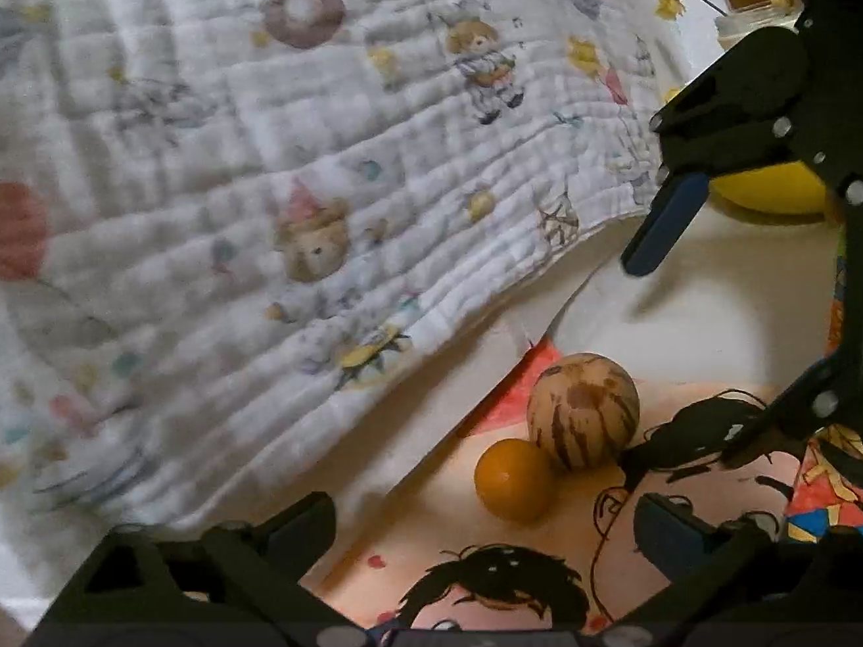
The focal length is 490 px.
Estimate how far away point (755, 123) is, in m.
0.14
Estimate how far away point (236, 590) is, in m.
0.07
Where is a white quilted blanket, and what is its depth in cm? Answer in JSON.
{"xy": [251, 164], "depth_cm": 13.1}
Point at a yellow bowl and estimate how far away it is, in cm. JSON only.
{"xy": [784, 188], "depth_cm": 28.2}
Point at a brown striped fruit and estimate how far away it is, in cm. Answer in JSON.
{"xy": [583, 408], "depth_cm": 19.4}
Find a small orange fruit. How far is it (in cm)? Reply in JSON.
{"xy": [514, 476], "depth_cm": 19.4}
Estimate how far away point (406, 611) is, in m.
0.18
